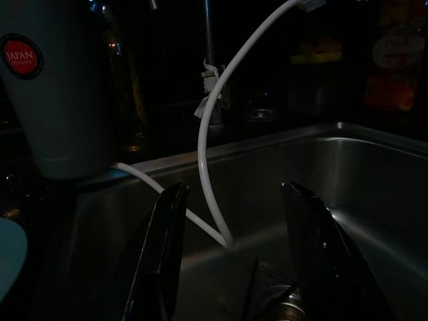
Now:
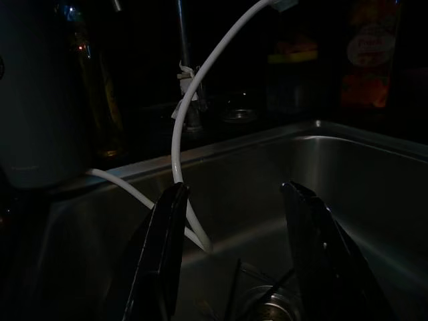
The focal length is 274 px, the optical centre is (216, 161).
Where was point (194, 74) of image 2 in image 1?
[218, 73]
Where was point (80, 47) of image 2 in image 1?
[111, 45]
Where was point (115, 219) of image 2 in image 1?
[138, 212]
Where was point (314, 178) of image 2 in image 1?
[334, 180]
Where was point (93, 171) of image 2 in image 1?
[119, 165]
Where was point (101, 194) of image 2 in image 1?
[125, 188]
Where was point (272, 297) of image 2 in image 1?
[290, 297]
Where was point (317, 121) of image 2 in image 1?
[339, 123]
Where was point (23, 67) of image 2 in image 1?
[59, 62]
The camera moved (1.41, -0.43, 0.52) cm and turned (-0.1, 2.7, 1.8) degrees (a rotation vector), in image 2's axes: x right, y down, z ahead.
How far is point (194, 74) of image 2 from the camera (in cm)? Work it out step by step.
Match in image 1: (218, 73)
Lens distortion: small
With the camera's turn undone = (218, 73) rotated by (0.1, -2.7, -1.8) degrees = (202, 73)
Parallax in x = 202 - 194 = 8 px, too small to triangulate
Depth: about 45.7 cm
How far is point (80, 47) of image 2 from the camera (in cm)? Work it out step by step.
Match in image 1: (111, 45)
Lens distortion: small
With the camera's turn undone = (111, 45) rotated by (0.1, -2.7, -1.8) degrees = (92, 46)
Parallax in x = 92 - 80 = 12 px
Pixels from centre = 92 - 216 = -124 px
Depth = (focal length * move right - pixels from centre * move ahead) / parallax = (274 * 1.41 - (-124) * 0.52) / 12 = (386.34 - (-64.48)) / 12 = 450.82 / 12 = 37.6 cm
